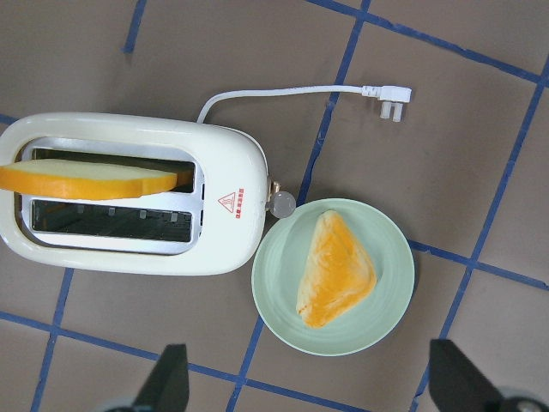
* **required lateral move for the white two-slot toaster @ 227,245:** Left.
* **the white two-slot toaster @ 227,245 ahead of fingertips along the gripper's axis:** 6.9 inches.
